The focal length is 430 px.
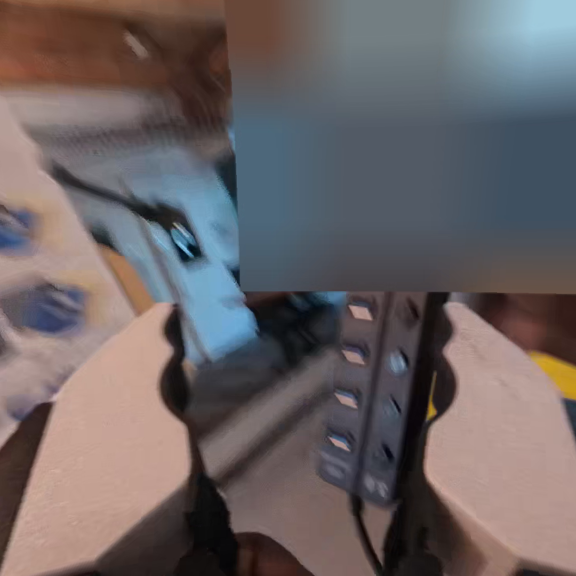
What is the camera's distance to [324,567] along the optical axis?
34.7cm

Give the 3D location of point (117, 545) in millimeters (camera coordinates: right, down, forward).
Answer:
(-24, 38, 59)

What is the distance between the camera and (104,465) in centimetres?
7.3

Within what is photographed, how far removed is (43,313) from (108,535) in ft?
1.750

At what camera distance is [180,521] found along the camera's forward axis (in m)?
0.066

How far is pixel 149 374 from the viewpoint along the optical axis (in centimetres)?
9.4

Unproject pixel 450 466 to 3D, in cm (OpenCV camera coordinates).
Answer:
(2.8, 3.1, 6.9)

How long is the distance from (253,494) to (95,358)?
477mm

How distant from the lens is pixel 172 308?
4.78 inches

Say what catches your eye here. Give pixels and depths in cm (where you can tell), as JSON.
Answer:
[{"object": "grey perforated metal post", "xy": [370, 404], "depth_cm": 14.4}, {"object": "thin dark cable", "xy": [362, 531]}]

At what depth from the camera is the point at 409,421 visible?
0.138 metres

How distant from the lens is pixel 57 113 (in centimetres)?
493.3

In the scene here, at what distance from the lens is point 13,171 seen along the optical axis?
23.04 inches
